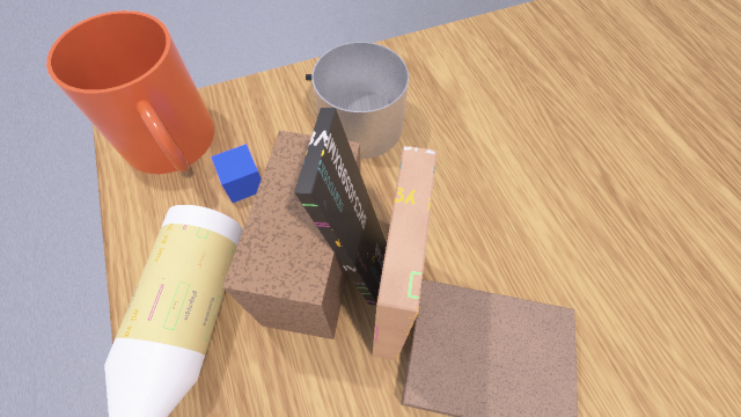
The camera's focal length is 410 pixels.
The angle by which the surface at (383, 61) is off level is 90 deg.
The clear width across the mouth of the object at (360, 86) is 0.08 m.
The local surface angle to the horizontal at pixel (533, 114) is 0 deg.
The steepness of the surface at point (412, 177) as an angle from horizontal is 0 deg.
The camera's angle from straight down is 28 deg.
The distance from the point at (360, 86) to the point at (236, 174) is 0.15 m.
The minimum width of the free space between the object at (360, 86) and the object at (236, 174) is 0.07 m.
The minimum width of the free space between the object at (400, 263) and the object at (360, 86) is 0.09 m.
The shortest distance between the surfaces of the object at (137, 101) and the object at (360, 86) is 0.10 m.
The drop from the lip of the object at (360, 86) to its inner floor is 0.06 m.
